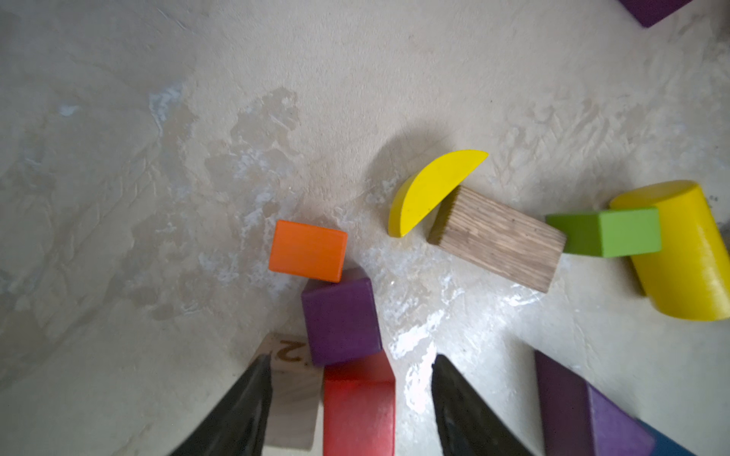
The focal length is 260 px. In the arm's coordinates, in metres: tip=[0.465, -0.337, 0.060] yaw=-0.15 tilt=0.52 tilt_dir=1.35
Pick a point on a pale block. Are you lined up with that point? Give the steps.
Pale block: pixel (289, 379)
Spot straight below the gripper: (352, 361)
Offset right in the picture ~ -0.023 m
Offset up in the picture ~ -0.006 m
Picture right, in the arm's axes = (cos(yaw), sin(yaw)) = (cos(-0.15), sin(-0.15)) = (0.989, -0.149)
Picture up, in the arm's axes = (-sin(yaw), cos(yaw)) = (0.149, 0.989)
Move = offset right * picture right + offset up * picture up = -0.023 * (0.989, -0.149) + (-0.006) * (0.149, 0.989) = (-0.024, -0.003) m
Goal = tip + move = (0.465, -0.337) + (-0.024, -0.003) = (0.441, -0.340) m
Length of the move = sqrt((-0.024)**2 + (-0.003)**2) = 0.024 m
Lined up (within 0.02 m)? 0.024 >= 0.02, so no
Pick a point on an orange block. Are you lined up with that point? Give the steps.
Orange block: pixel (308, 251)
Spot straight below the gripper: (352, 361)
Offset right in the picture ~ -0.018 m
Offset up in the picture ~ 0.040 m
Picture right, in the arm's axes = (cos(yaw), sin(yaw)) = (cos(-0.15), sin(-0.15)) = (0.989, -0.149)
Picture up, in the arm's axes = (-sin(yaw), cos(yaw)) = (0.149, 0.989)
Move = offset right * picture right + offset up * picture up = -0.018 * (0.989, -0.149) + 0.040 * (0.149, 0.989) = (-0.012, 0.042) m
Goal = tip + move = (0.465, -0.337) + (-0.012, 0.042) = (0.453, -0.295) m
Length of the move = sqrt((-0.012)**2 + 0.042**2) = 0.044 m
Lined up (within 0.02 m)? 0.044 >= 0.02, so no
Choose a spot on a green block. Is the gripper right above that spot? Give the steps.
Green block: pixel (608, 233)
Spot straight below the gripper: (352, 361)
Offset right in the picture ~ 0.110 m
Offset up in the picture ~ 0.046 m
Picture right, in the arm's axes = (cos(yaw), sin(yaw)) = (cos(-0.15), sin(-0.15)) = (0.989, -0.149)
Picture up, in the arm's axes = (-sin(yaw), cos(yaw)) = (0.149, 0.989)
Move = offset right * picture right + offset up * picture up = 0.110 * (0.989, -0.149) + 0.046 * (0.149, 0.989) = (0.116, 0.029) m
Goal = tip + move = (0.465, -0.337) + (0.116, 0.029) = (0.581, -0.308) m
Length of the move = sqrt(0.116**2 + 0.029**2) = 0.120 m
Lined up (within 0.02 m)? 0.120 >= 0.02, so no
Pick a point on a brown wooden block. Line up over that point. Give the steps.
Brown wooden block: pixel (498, 239)
Spot straight below the gripper: (352, 361)
Offset right in the picture ~ 0.067 m
Offset up in the picture ~ 0.044 m
Picture right, in the arm's axes = (cos(yaw), sin(yaw)) = (cos(-0.15), sin(-0.15)) = (0.989, -0.149)
Picture up, in the arm's axes = (-sin(yaw), cos(yaw)) = (0.149, 0.989)
Move = offset right * picture right + offset up * picture up = 0.067 * (0.989, -0.149) + 0.044 * (0.149, 0.989) = (0.073, 0.034) m
Goal = tip + move = (0.465, -0.337) + (0.073, 0.034) = (0.538, -0.303) m
Length of the move = sqrt(0.073**2 + 0.034**2) = 0.081 m
Lined up before the move (within 0.02 m)? 0.081 >= 0.02, so no
